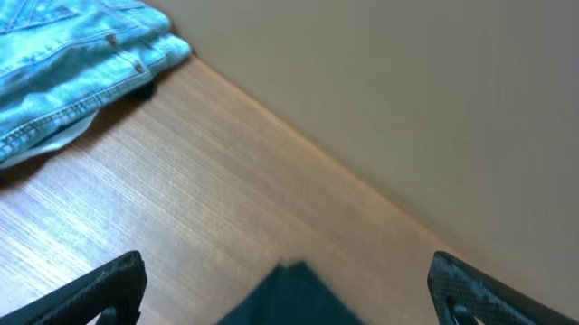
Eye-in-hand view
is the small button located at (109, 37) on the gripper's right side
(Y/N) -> N.
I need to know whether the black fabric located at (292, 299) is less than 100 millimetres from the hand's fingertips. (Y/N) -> N.
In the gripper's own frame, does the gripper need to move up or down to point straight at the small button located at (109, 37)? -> up
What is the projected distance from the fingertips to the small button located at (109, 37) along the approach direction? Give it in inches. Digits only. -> 10.0
